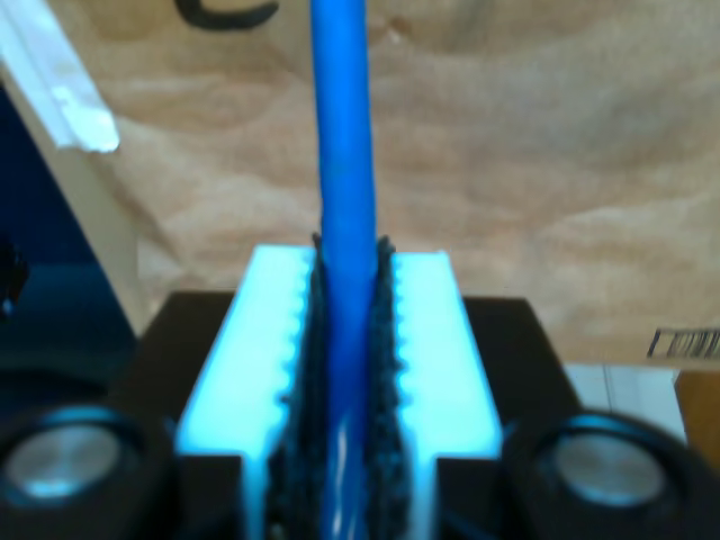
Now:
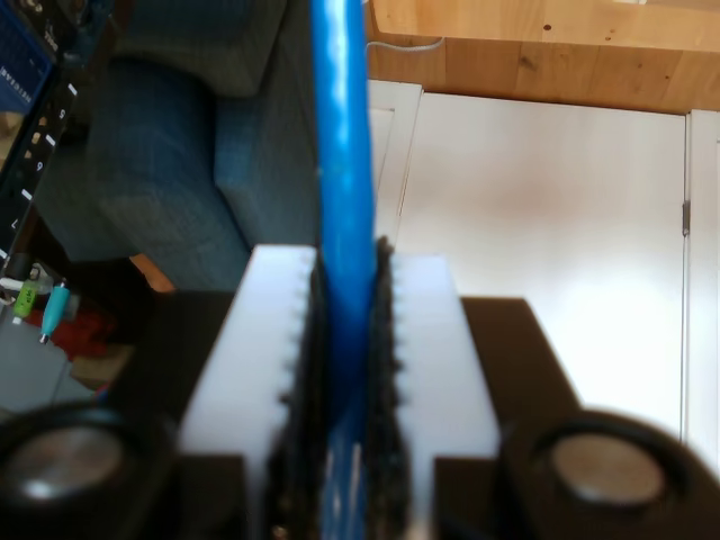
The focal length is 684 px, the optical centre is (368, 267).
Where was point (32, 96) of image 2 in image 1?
out of view
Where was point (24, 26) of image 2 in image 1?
out of view
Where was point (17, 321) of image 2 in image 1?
out of view
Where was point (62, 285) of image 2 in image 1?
out of view
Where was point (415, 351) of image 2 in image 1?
moved
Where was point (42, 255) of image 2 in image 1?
out of view
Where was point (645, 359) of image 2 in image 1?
out of view
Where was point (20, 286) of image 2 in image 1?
out of view
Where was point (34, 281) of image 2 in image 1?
out of view
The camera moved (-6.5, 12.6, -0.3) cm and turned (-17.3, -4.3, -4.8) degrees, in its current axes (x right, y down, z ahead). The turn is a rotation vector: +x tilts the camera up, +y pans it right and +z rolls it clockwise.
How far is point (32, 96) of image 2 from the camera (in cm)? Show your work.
Same point in image 1: out of view, so can't triangulate
Estimated depth ≈ 47.2 cm
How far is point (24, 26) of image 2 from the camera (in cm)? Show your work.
Same point in image 1: out of view, so can't triangulate
Estimated depth ≈ 44.1 cm
